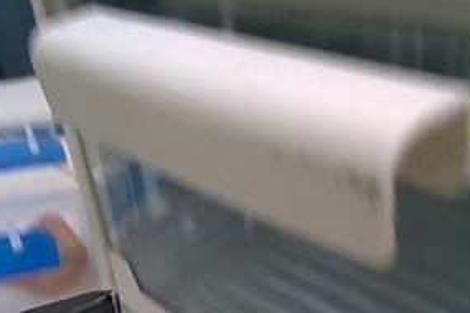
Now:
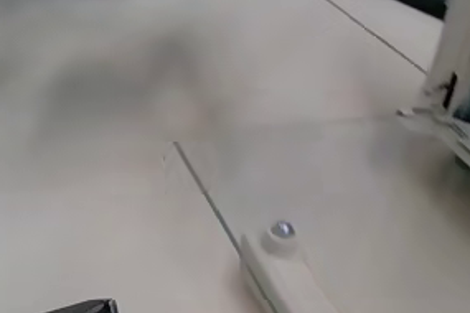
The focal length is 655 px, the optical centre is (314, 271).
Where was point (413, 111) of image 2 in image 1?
hidden
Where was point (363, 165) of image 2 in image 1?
out of view
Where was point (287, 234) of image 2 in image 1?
out of view
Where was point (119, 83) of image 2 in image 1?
out of view
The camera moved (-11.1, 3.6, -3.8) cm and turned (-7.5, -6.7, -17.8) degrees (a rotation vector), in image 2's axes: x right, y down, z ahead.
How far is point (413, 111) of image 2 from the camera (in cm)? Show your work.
In image 1: hidden, so can't triangulate
Estimated depth ≈ 32.8 cm
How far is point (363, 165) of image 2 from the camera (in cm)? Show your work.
In image 1: out of view, so can't triangulate
Estimated depth ≈ 34.6 cm
